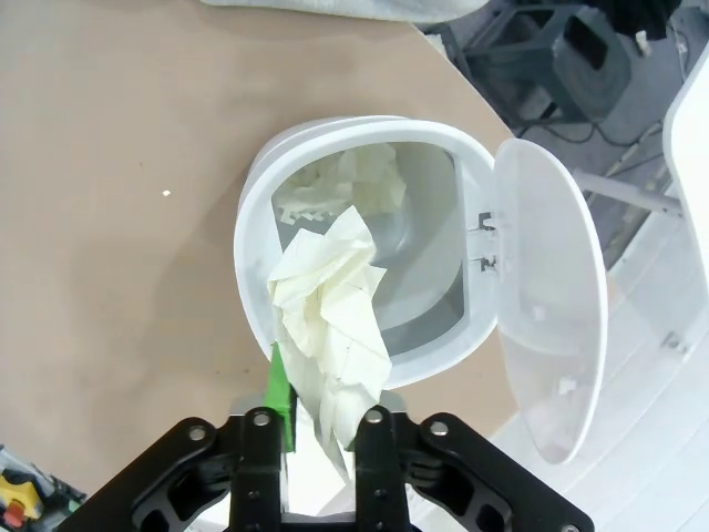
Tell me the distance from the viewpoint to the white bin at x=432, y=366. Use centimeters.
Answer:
21.1 cm, roughly.
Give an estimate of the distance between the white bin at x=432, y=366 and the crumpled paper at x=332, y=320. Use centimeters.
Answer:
About 11.1 cm.
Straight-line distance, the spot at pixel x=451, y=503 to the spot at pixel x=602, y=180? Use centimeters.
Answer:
About 86.3 cm apart.
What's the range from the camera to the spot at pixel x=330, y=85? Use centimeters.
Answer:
Around 26.7 cm.
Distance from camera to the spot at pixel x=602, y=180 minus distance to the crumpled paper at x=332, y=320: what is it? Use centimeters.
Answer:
It's 62.1 cm deeper.
